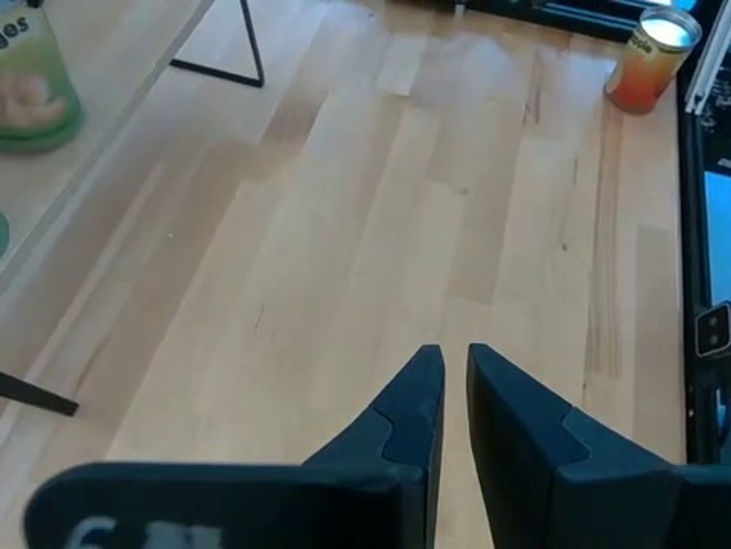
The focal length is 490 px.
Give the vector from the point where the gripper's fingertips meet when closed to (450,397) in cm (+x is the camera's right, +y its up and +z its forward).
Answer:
(5.6, -8.8, 32.1)

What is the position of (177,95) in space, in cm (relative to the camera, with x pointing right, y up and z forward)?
(-21.8, 20.9, 59.3)

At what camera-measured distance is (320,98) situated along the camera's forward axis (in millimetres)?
594

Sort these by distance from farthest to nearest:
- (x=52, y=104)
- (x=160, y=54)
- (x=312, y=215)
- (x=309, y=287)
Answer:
(x=312, y=215), (x=309, y=287), (x=160, y=54), (x=52, y=104)

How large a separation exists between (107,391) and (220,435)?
106 millimetres

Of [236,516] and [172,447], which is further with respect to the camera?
[172,447]

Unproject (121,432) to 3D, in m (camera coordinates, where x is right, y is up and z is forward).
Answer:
(-0.200, -0.130, 0.417)

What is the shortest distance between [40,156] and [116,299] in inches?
6.04

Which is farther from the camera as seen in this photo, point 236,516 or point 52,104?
point 52,104

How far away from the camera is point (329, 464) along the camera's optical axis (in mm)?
58

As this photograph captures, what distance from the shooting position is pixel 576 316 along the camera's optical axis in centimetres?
46.6

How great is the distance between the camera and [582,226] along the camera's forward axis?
0.51 m

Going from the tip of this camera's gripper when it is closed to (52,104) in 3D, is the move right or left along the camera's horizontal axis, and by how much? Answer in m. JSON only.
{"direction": "left", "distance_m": 0.219}

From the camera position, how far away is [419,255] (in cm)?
49.5

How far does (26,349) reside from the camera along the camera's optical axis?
449 millimetres

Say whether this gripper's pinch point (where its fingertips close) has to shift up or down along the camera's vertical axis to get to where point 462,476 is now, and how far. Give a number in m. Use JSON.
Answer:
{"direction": "down", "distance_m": 0.146}

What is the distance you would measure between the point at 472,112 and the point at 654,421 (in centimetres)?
39.0

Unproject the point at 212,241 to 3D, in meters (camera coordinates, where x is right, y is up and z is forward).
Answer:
(-0.150, 0.032, 0.501)

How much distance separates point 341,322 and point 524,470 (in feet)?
1.31

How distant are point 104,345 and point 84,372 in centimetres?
2.7

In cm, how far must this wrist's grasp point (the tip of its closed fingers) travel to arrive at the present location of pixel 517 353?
36.5

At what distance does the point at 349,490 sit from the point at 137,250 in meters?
0.51

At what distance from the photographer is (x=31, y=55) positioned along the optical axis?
1.002 ft

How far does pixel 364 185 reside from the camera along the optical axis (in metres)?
0.54

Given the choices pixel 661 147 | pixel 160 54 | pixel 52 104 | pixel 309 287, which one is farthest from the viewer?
pixel 661 147

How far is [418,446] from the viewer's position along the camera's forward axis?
0.06 metres
